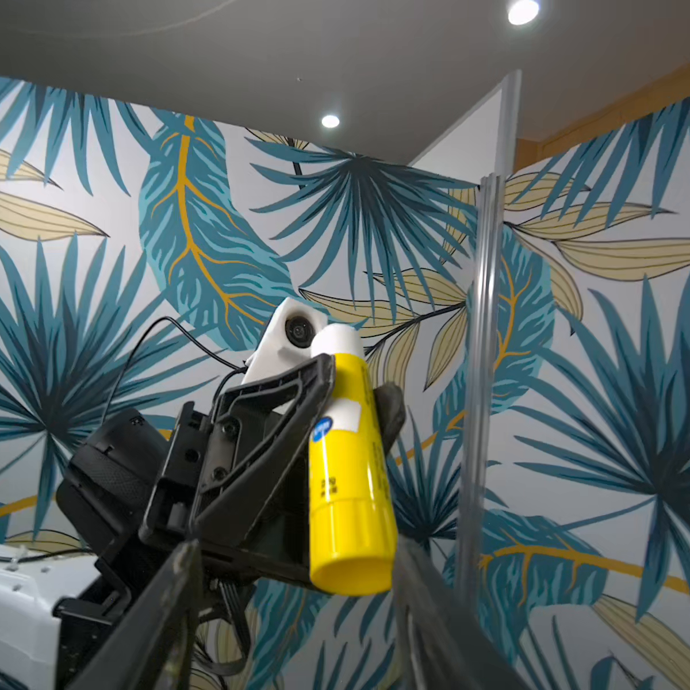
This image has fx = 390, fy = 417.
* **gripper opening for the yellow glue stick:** 2 cm.
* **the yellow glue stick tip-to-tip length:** 9 cm.
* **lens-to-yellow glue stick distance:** 11 cm.
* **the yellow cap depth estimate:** 10 cm.
